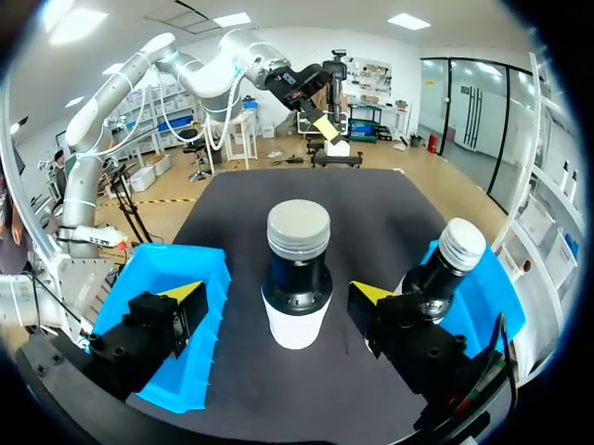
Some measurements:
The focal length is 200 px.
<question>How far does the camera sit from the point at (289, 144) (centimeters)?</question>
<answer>About 328 centimeters</answer>
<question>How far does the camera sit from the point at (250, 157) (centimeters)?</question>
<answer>About 283 centimeters</answer>
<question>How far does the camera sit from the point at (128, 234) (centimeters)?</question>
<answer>About 149 centimeters</answer>
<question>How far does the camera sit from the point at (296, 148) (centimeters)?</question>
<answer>About 307 centimeters</answer>
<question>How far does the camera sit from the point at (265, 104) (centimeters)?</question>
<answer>About 358 centimeters</answer>
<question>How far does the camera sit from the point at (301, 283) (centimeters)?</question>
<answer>About 13 centimeters</answer>
